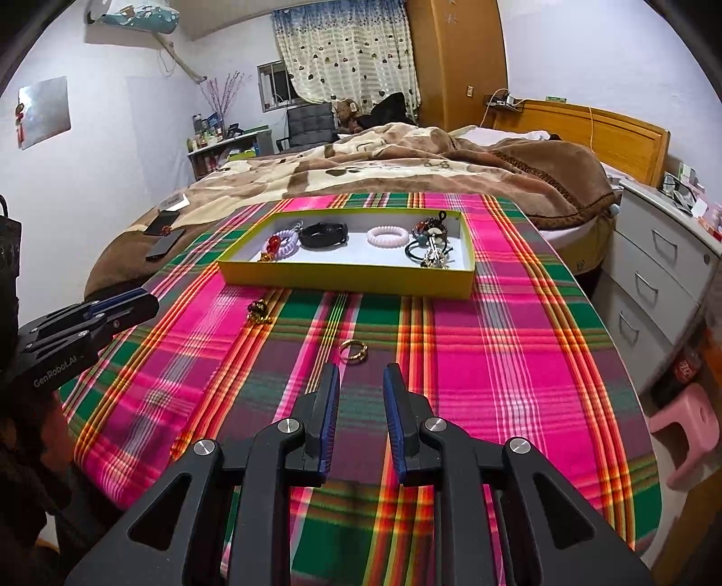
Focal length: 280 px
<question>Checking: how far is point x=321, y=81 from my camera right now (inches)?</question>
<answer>79.4</answer>
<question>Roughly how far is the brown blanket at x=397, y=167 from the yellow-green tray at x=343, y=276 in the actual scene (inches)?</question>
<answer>33.2</answer>
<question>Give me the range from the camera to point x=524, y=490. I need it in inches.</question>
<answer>1.8</answer>
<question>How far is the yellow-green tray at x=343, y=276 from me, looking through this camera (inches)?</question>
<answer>10.4</answer>
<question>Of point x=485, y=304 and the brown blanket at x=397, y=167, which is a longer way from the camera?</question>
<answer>brown blanket at x=397, y=167</answer>
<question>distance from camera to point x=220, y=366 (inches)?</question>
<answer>8.4</answer>
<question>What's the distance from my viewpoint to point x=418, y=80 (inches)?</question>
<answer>76.8</answer>
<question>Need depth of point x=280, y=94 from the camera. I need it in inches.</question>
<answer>83.8</answer>
